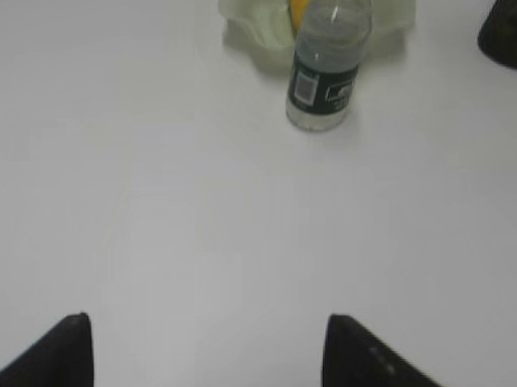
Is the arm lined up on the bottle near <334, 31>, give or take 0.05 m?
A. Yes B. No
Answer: B
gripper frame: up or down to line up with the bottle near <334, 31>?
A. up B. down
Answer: A
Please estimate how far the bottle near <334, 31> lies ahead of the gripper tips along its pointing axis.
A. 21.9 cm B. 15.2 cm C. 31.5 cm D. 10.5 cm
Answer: C
